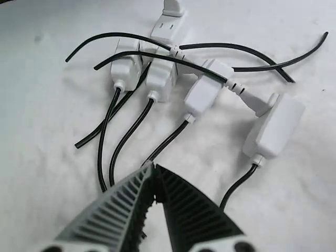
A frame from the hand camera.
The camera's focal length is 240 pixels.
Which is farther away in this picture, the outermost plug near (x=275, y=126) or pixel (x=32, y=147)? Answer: Pixel (x=32, y=147).
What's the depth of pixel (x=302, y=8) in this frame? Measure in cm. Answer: Around 25.9 centimeters.
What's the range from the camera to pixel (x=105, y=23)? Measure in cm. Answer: Around 30.3 centimeters.
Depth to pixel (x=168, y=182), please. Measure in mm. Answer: Around 113 millimeters.
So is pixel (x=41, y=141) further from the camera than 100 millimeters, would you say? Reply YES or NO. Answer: YES.
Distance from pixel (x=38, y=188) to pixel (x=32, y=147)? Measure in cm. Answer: Around 4.3 centimeters.
